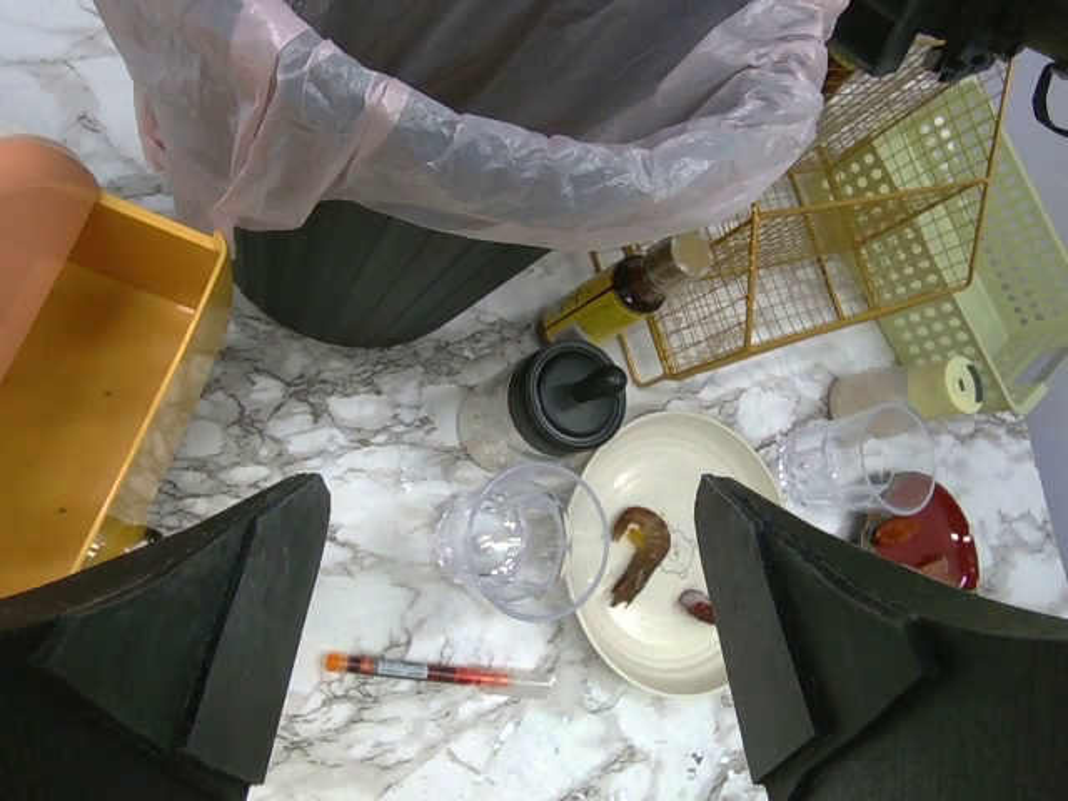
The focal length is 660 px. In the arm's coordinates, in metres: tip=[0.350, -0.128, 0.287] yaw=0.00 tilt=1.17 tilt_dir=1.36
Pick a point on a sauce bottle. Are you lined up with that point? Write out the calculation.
Sauce bottle: pixel (624, 292)
Where the gripper would land if it went straight down: (327, 543)
Gap right in the picture ≈ 0.140 m
Gap up in the picture ≈ 0.141 m
Picture right, in the arm's axes = (cos(yaw), sin(yaw)) = (cos(0.00), sin(0.00)) = (1.000, 0.000)
Picture up, in the arm's axes = (-sin(yaw), cos(yaw)) = (0.000, 1.000)
Move = gap right × picture right + gap up × picture up = 0.140 × (1.000, 0.000) + 0.141 × (0.000, 1.000) = (0.140, 0.141) m
Goal = tip + move = (0.350, -0.128) + (0.140, 0.141) = (0.490, 0.013) m
Length of the move = √(0.140² + 0.141²) = 0.199 m
Lined up (within 0.02 m)? 0.199 ≥ 0.02, so no
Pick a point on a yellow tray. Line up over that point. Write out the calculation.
Yellow tray: pixel (102, 384)
Where the gripper would land if it went straight down: (327, 543)
Gap right in the picture ≈ -0.109 m
Gap up in the picture ≈ 0.058 m
Picture right, in the arm's axes = (cos(yaw), sin(yaw)) = (cos(0.00), sin(0.00)) = (1.000, 0.000)
Picture up, in the arm's axes = (-sin(yaw), cos(yaw)) = (0.000, 1.000)
Move = gap right × picture right + gap up × picture up = -0.109 × (1.000, 0.000) + 0.058 × (0.000, 1.000) = (-0.109, 0.058) m
Goal = tip + move = (0.350, -0.128) + (-0.109, 0.058) = (0.241, -0.070) m
Length of the move = √((-0.109)² + 0.058²) = 0.123 m
Lined up before moving (within 0.02 m)? 0.123 ≥ 0.02, so no
